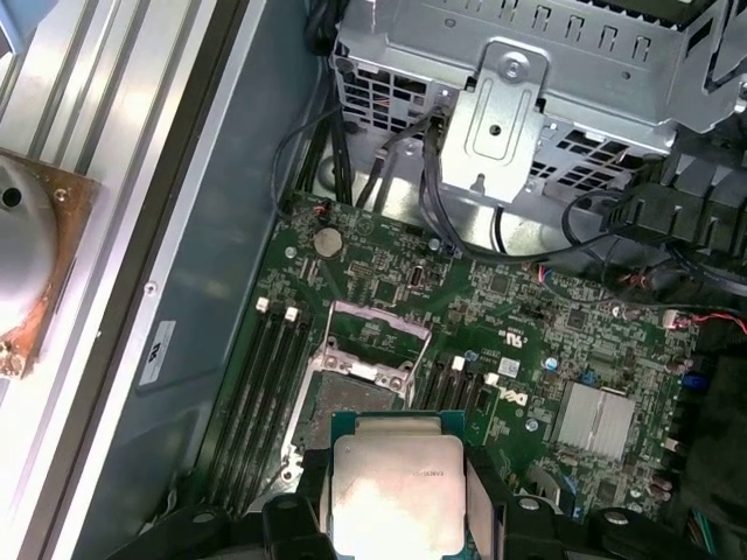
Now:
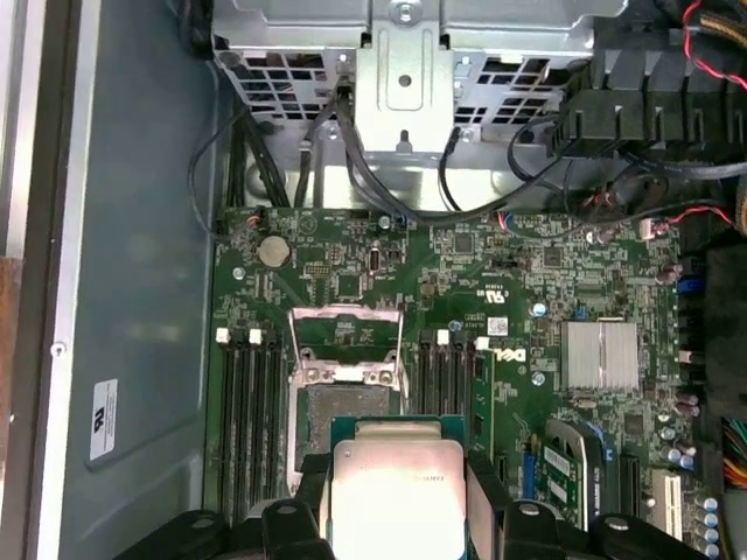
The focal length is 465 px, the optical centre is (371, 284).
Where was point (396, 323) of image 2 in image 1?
[422, 340]
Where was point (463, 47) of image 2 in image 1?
[555, 114]
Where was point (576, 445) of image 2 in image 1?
[551, 494]
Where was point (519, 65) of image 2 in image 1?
[600, 143]
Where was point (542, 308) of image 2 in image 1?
[553, 363]
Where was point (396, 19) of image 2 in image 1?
[503, 72]
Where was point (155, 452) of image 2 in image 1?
[182, 391]
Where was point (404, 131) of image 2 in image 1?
[481, 174]
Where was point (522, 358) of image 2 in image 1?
[522, 402]
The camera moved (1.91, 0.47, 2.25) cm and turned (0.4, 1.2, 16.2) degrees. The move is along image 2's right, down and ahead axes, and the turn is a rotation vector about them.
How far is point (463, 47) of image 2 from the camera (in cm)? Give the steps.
Match in image 1: (555, 114)
Lens distortion: small
Corrected for the turn = (555, 114) rotated by (-0.4, -1.2, -16.2) degrees = (490, 76)
Disparity in y = 76 - 47 = 29 px
Pixels from centre = 76 - 284 = -208 px
Depth = (focal length * move down - pixels from centre * move ahead) / disparity = (465 * 0.47 - (-208) * 2.25) / 29 = (218.55 - (-468)) / 29 = 686.55 / 29 = 23.7 cm
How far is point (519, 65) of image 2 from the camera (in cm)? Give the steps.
Match in image 1: (600, 143)
Lens distortion: small
Corrected for the turn = (600, 143) rotated by (-0.4, -1.2, -16.2) degrees = (540, 92)
Disparity in y = 92 - 65 = 27 px
Pixels from centre = 92 - 284 = -192 px
Depth = (focal length * move down - pixels from centre * move ahead) / disparity = (465 * 0.47 - (-192) * 2.25) / 27 = (218.55 - (-432)) / 27 = 650.55 / 27 = 24.1 cm
